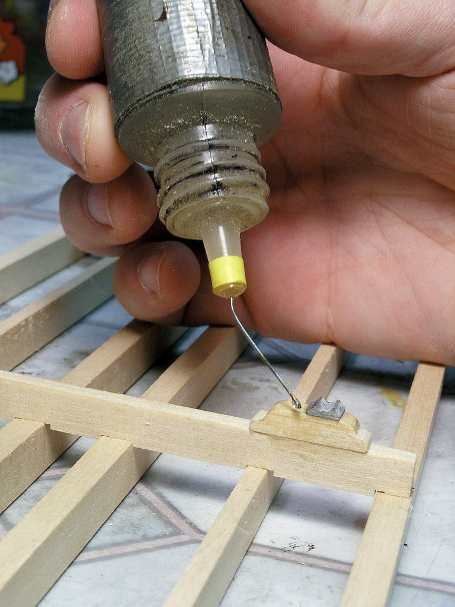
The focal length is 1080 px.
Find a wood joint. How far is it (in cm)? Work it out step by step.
Pixel: (311, 427)
Endpoints: (254, 416), (371, 439)
Span in the image = √((371 - 254)² + (439 - 416)²) = 119 px
Physical span ≈ 2.4 cm
Depth = focal length × physical span / span in the image = 1080 × 2.4 / 119 = 21.8 cm
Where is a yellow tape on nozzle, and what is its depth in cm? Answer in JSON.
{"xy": [227, 276], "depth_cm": 22.0}
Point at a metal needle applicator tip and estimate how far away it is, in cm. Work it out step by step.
Pixel: (263, 358)
Endpoints: (230, 299), (300, 408)
Span in the image = √((300 - 230)² + (408 - 299)²) = 130 px
Physical span ≈ 2.7 cm
Depth = focal length × physical span / span in the image = 1080 × 2.7 / 130 = 22.4 cm
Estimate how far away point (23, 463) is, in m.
0.234
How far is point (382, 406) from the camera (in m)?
0.273
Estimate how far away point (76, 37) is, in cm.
24.1
